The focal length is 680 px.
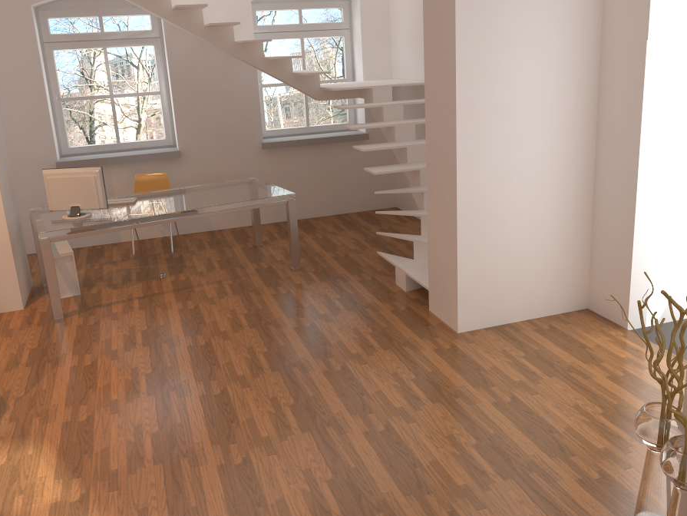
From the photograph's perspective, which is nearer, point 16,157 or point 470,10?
point 470,10

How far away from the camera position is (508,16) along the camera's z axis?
14.5ft

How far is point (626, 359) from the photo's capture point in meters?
4.43

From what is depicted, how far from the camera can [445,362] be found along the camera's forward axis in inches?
178

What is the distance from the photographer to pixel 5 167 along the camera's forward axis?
19.8 feet

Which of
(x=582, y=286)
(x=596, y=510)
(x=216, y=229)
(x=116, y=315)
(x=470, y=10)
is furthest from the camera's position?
(x=216, y=229)

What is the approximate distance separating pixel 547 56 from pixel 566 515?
299 centimetres

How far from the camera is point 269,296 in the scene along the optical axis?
5940 mm

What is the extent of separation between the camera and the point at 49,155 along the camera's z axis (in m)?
7.45

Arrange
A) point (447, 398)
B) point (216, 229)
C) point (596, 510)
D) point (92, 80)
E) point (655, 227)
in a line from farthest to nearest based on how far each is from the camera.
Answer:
point (92, 80), point (216, 229), point (655, 227), point (447, 398), point (596, 510)

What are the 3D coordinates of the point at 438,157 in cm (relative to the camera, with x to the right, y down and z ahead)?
(68, -72, 486)

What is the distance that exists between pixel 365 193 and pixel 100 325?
414 cm

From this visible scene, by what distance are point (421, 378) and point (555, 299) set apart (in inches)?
57.3

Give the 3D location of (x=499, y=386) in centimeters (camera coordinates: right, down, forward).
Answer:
(96, 79, 418)

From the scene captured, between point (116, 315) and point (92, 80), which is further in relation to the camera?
point (92, 80)

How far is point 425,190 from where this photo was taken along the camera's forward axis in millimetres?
6190

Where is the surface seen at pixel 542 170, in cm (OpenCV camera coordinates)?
(142, -63, 482)

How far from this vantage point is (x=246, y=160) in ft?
26.7

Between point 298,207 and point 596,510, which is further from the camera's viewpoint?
point 298,207

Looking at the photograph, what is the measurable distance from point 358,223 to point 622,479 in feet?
17.2

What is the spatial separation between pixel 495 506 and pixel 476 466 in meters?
0.31

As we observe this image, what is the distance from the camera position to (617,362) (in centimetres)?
439

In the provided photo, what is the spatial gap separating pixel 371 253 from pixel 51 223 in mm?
3030
